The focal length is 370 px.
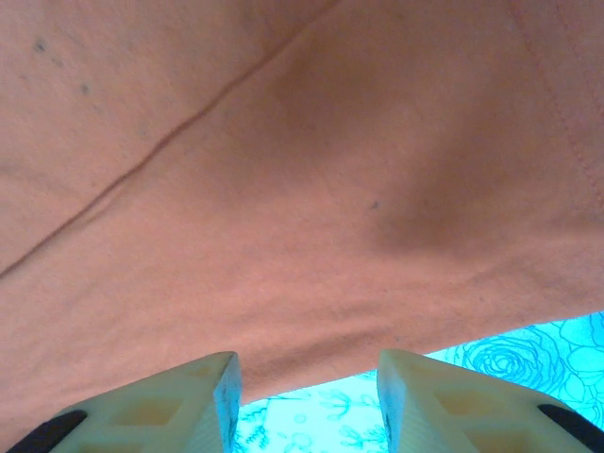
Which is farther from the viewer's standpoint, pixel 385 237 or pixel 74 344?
pixel 74 344

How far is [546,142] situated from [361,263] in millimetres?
64

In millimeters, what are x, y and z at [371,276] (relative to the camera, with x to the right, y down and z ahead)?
(23, 17, 127)

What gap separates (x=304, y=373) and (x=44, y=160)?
0.446 feet

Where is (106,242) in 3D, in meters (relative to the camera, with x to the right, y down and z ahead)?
(-0.083, 0.007, 0.154)

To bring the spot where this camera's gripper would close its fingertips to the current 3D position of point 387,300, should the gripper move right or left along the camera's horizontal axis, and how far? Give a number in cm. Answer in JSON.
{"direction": "right", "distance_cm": 2.8}

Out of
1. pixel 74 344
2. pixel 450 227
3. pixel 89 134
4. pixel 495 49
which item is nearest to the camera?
pixel 495 49

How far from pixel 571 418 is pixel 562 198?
0.065m

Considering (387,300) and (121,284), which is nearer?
(387,300)

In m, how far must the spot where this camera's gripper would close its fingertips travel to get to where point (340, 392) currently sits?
0.068

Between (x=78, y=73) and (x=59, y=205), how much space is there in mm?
57

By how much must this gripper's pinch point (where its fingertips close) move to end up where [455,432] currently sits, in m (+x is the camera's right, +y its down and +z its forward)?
(0.022, -0.004, -0.037)

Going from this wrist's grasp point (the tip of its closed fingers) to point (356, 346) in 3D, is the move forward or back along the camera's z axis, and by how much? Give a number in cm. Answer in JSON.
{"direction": "forward", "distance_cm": 4.7}

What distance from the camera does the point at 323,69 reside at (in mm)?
106

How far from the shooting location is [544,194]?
103 mm

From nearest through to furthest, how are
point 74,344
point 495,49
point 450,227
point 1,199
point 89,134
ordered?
point 495,49
point 450,227
point 89,134
point 1,199
point 74,344

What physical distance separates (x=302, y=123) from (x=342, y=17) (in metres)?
0.031

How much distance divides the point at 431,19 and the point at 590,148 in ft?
0.176

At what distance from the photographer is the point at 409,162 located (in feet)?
0.359

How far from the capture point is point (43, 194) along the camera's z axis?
153mm

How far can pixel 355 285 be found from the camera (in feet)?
0.427

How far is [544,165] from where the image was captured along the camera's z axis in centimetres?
10.0

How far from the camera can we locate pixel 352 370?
0.145 metres

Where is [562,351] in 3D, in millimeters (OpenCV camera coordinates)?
(84, 41, 119)

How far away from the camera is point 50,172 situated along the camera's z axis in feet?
0.484

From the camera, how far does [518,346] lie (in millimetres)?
122

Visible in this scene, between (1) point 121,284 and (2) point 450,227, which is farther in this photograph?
(1) point 121,284
